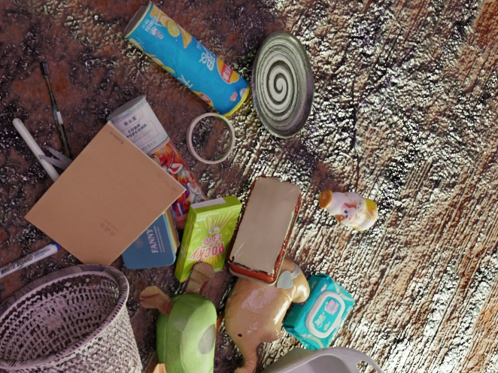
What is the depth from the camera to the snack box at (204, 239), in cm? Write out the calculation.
Edge pixels: (211, 199), (186, 280)
True span across the line of sight ~ 13.9 cm
Span in the image = sqrt((211 - 186)**2 + (280 - 199)**2) = 85 px
Focal length ~ 690 px
Depth = focal length * true span / span in the image = 690 * 13.9 / 85 = 112.8 cm
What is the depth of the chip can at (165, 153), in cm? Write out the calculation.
Edge pixels: (111, 112), (184, 225)
True span across the line of sight ~ 21.4 cm
Span in the image = sqrt((184 - 111)**2 + (225 - 112)**2) = 135 px
Depth = focal length * true span / span in the image = 690 * 21.4 / 135 = 109.4 cm
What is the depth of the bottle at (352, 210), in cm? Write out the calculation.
Edge pixels: (320, 196), (376, 220)
True span across the line of sight ~ 11.2 cm
Span in the image = sqrt((376 - 320)**2 + (220 - 196)**2) = 61 px
Depth = focal length * true span / span in the image = 690 * 11.2 / 61 = 126.7 cm
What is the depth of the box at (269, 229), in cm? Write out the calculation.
Edge pixels: (279, 179), (248, 277)
True span across the line of sight ~ 17.1 cm
Span in the image = sqrt((279 - 248)**2 + (277 - 179)**2) = 103 px
Depth = focal length * true span / span in the image = 690 * 17.1 / 103 = 114.6 cm
